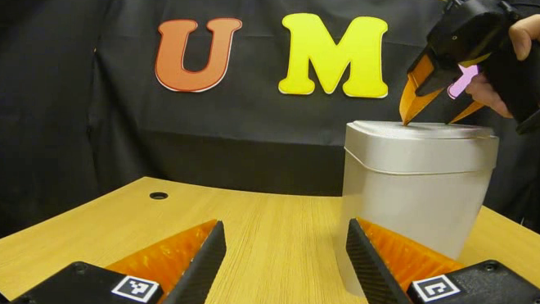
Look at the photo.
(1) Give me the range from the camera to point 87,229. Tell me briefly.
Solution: 422 millimeters or so.
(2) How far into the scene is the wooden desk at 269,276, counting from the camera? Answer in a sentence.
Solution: It's 387 millimeters away.
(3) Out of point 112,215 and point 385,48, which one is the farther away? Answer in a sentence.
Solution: Point 385,48 sits farther back.
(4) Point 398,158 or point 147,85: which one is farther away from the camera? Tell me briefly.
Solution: Looks like point 147,85.
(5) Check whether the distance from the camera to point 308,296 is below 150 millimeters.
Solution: nope
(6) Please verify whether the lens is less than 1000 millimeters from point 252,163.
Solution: yep
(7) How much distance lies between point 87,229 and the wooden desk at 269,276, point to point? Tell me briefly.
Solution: approx 376 millimeters
